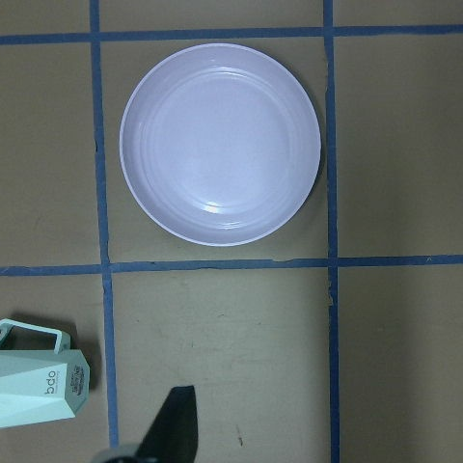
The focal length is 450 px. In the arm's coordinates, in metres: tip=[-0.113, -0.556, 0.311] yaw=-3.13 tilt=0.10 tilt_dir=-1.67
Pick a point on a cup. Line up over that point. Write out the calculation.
Cup: pixel (28, 391)
Where the gripper would land: (307, 282)
Offset right in the picture ≈ -0.266 m
Offset up in the picture ≈ -0.090 m
Picture right, in the arm's axes = (cos(yaw), sin(yaw)) = (cos(-3.13), sin(-3.13)) = (-1.000, -0.012)
Picture up, in the arm's axes = (-sin(yaw), cos(yaw)) = (0.012, -1.000)
Move = offset right · picture right + offset up · picture up = -0.266 · (-1.000, -0.012) + (-0.090) · (0.012, -1.000) = (0.265, 0.093) m
Target = tip + move = (-0.113, -0.556) + (0.265, 0.093) = (0.152, -0.463) m
Length of the move = √(0.265² + 0.093²) = 0.281 m
Already lined up (within 0.02 m)? 0.281 ≥ 0.02, so no
